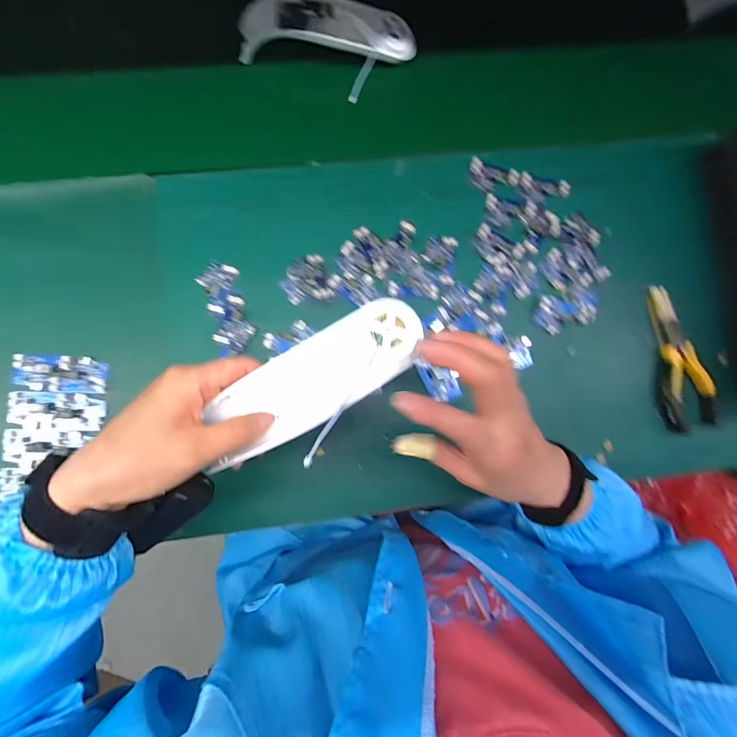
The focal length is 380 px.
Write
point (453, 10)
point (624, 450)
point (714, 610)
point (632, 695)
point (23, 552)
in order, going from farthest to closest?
1. point (453, 10)
2. point (624, 450)
3. point (714, 610)
4. point (23, 552)
5. point (632, 695)

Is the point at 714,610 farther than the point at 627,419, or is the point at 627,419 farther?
the point at 627,419

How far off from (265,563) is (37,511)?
1.045 ft

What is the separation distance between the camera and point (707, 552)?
0.333 meters

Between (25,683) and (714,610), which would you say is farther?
(714,610)

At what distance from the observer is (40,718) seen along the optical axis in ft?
0.781

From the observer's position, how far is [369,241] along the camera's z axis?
42.4cm

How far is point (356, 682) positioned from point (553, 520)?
198mm

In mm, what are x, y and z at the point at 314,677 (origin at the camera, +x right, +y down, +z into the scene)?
(-30, 174, 218)

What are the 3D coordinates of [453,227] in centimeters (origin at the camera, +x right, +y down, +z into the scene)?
(9.8, -16.3, 43.7)

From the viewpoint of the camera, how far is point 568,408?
0.437 metres

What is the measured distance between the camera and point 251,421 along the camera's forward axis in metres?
0.249

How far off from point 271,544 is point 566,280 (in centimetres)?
49.8

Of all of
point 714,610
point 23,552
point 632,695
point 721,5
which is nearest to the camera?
point 632,695

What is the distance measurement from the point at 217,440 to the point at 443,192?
366 mm

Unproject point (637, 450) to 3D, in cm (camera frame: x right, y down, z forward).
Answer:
(29.7, 9.0, 42.1)

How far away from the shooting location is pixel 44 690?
0.236m

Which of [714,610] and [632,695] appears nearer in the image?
[632,695]

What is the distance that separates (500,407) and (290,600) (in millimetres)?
196

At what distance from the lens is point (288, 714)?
195mm

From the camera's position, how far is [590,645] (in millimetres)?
222

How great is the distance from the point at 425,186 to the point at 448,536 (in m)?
0.371

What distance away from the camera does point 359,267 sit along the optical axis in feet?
1.385
